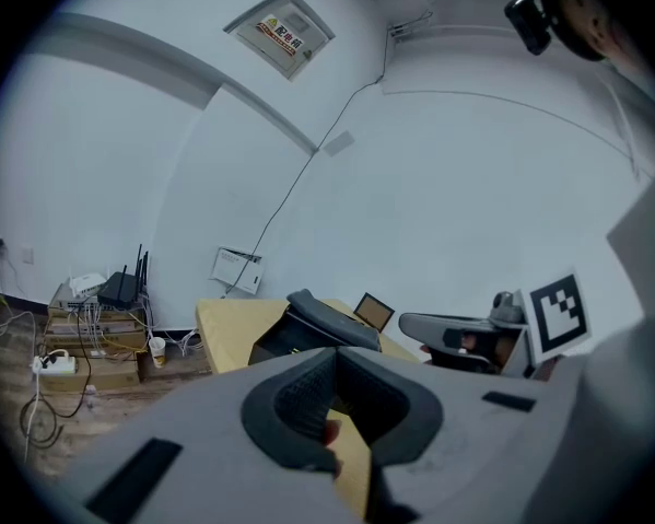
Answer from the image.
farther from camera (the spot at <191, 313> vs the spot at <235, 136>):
The spot at <191, 313>.
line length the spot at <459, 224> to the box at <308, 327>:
26 inches.
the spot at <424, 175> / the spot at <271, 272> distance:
42 inches.
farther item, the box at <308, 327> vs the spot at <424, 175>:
The spot at <424, 175>.
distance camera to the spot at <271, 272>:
44 inches.
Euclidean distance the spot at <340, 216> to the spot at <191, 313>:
42 inches.
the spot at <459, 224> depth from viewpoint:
21 inches.
